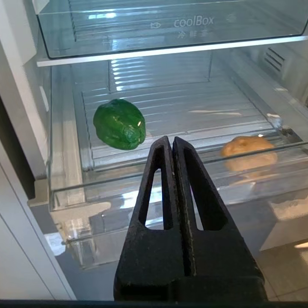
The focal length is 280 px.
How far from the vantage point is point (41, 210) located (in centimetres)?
46.0

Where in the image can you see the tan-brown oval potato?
(248, 153)

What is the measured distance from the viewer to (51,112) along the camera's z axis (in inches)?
18.42

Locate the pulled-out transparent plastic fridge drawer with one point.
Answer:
(119, 196)

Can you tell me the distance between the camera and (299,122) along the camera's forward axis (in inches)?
20.41

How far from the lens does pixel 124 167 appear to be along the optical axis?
0.523 meters

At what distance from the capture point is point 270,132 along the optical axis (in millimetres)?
566

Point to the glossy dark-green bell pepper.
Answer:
[119,124]
